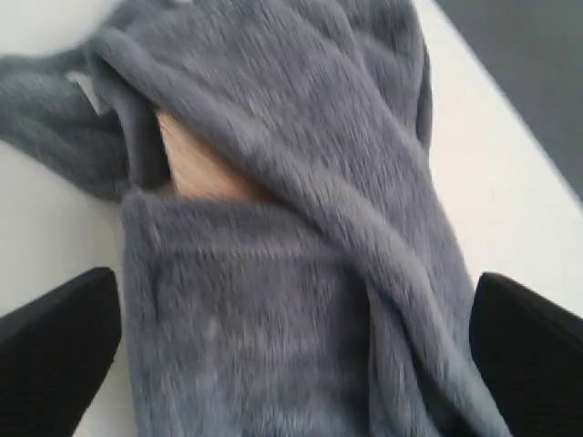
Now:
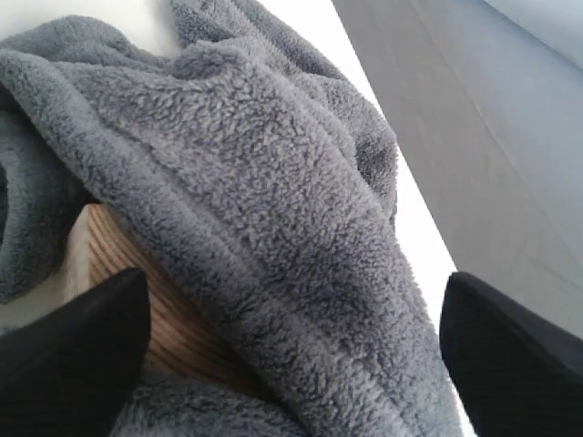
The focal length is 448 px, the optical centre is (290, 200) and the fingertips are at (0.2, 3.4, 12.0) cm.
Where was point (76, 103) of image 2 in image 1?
[138, 51]
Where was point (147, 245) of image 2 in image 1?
[194, 128]
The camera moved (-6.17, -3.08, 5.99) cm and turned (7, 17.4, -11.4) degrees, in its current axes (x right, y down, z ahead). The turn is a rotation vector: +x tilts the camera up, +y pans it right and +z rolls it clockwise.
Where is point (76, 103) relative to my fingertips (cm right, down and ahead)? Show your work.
Match in image 1: (138, 51)
Lens distortion: small
With the camera's turn undone = (138, 51) rotated by (-7, -17.4, 11.4) degrees = (8, 48)
Shift in x = 8 − 76 = -68 px
Pixels from centre = 8 − 290 = -282 px
Depth = (focal length × move right − pixels from centre × move ahead) / shift = (448 × (-6.17) − (-282) × 5.99) / (-68) = (-2764.16 − (-1689.18)) / (-68) = -1074.98 / (-68) = 15.8 cm
Right of the camera = (x − centre x) × depth / focal length = (76 − 290) × 15.8 / 448 = -7.5 cm
Down from the camera = (y − centre y) × depth / focal length = (103 − 200) × 15.8 / 448 = -3.4 cm
Offset = (right, down, depth) − fingertips = (-7.5, -3.4, 15.8) − (0.2, 3.4, 12.0) = (-7.7, -6.8, 3.8) cm
If I closed now, would that point be between the fingertips? no
